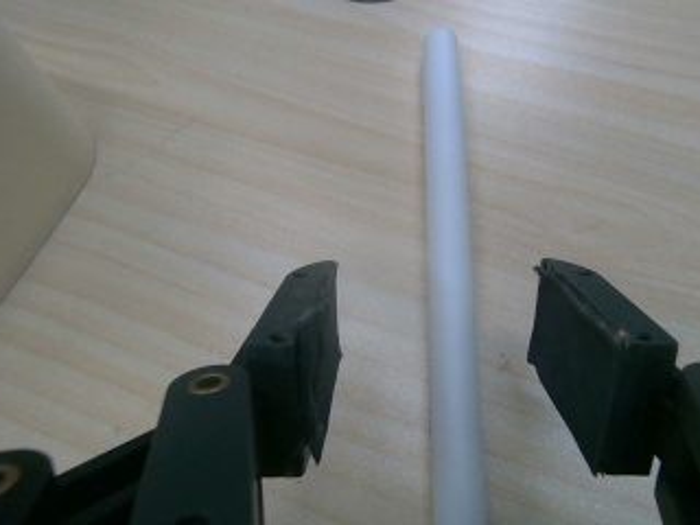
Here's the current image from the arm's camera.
What distance separates the surface at (47, 287) from the surface at (92, 434) (centimetres)? Round it. Reply in plain English. Estimated: 5 cm.
What's the length of the vector from the surface at (508, 397) to the surface at (167, 44) (centimetres)? Round it. Reply in plain English. roughly 18 cm
Could you figure out which of the surface at (167, 44) and the surface at (508, 397) is farther away? Reply in plain English. The farther one is the surface at (167, 44).
